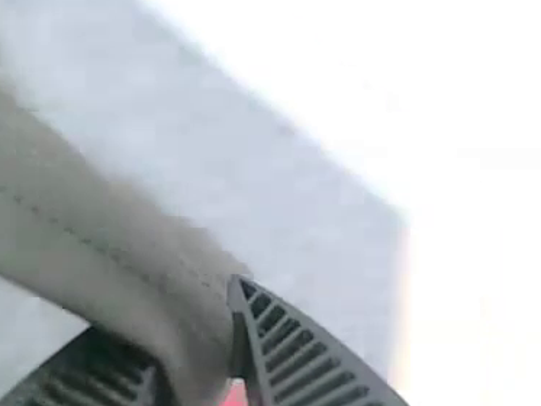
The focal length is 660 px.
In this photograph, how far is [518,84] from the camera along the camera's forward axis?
0.518 metres

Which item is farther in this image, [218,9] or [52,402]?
[218,9]

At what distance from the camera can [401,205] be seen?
658mm

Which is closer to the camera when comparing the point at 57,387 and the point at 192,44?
the point at 57,387

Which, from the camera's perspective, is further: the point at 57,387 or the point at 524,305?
the point at 524,305

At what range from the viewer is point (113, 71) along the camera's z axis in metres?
0.502

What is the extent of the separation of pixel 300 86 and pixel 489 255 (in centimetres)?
24.2

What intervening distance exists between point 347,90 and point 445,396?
0.941 feet

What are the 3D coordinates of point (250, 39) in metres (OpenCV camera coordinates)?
(-0.016, -0.132, 0.528)

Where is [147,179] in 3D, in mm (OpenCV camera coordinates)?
(-93, -18, 490)

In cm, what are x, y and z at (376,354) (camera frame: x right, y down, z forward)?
(9.3, 13.4, 59.4)

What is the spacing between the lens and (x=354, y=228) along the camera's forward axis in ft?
2.092

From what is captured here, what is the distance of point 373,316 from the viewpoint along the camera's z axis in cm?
61.3

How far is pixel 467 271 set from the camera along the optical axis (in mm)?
643

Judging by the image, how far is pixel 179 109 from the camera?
0.536 meters

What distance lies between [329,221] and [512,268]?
16.8 cm

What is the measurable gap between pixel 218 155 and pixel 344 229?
0.153 m

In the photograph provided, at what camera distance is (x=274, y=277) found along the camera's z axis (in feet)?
1.785

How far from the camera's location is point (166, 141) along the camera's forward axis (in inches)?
20.29

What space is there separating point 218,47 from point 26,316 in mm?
271

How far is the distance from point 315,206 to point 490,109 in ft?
0.566
